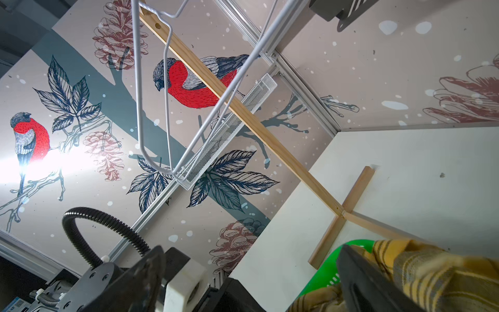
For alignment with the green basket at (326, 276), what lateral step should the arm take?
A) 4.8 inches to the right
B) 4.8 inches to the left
A
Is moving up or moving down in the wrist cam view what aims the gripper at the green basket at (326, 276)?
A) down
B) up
A
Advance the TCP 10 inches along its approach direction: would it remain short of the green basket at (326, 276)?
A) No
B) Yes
A
